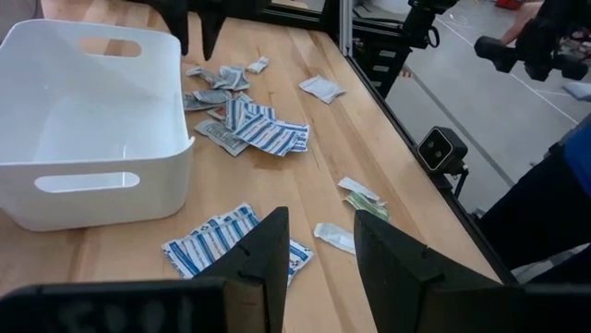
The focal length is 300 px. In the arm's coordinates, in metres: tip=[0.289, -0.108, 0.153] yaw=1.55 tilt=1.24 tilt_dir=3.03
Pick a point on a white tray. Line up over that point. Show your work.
White tray: pixel (92, 120)
Spot straight below the gripper: below the image
Offset right in the image ≈ -0.199 m
Offset up in the image ≈ 0.199 m
Image right, in the arm's axes = (cos(yaw), sin(yaw)) = (cos(1.55), sin(1.55)) = (0.021, 1.000)
Image up, in the arm's axes = (-sin(yaw), cos(yaw)) = (-1.000, 0.021)
Move = offset right * image right + offset up * image up = -0.199 * (0.021, 1.000) + 0.199 * (-1.000, 0.021) = (-0.203, -0.195) m
New position = tip + move = (0.289, -0.108) + (-0.203, -0.195) = (0.086, -0.303) m
Length of the move = sqrt((-0.203)^2 + (-0.195)^2) = 0.281 m
Lined up before moving (within 0.02 m)? 0.281 >= 0.02, so no
